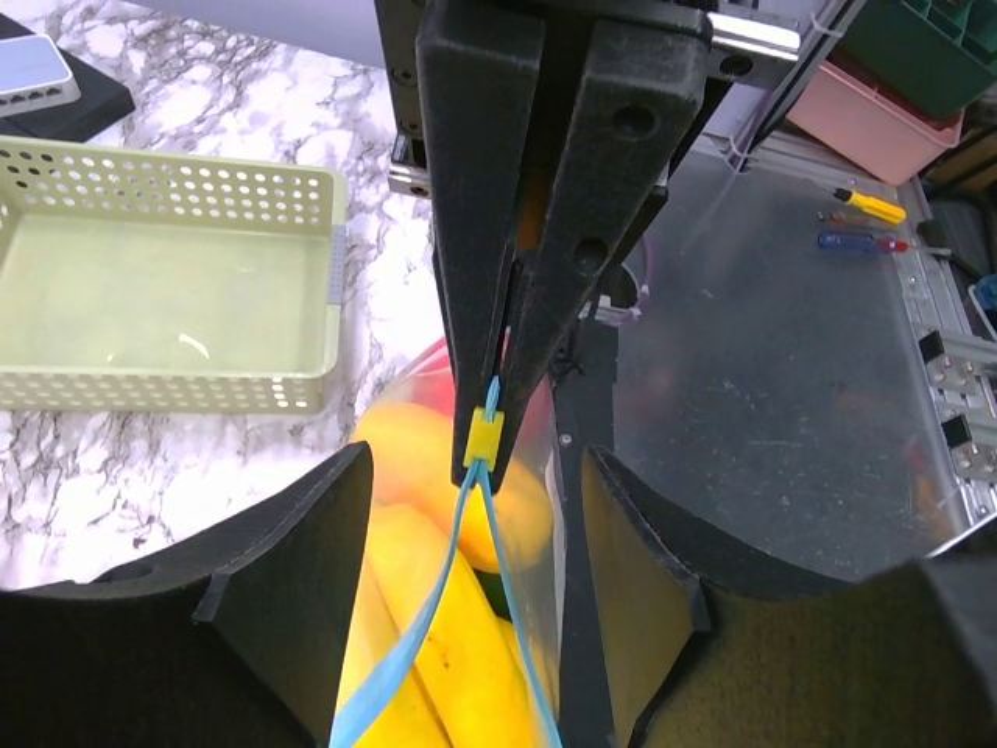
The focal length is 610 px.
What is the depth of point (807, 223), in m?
0.783
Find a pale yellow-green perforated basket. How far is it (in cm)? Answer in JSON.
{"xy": [172, 281], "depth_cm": 54.1}
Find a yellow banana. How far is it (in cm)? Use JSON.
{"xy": [465, 666], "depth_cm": 22.3}
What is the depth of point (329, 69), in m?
0.720
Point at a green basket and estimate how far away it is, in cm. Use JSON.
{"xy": [943, 66], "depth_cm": 78.3}
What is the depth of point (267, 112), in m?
0.663
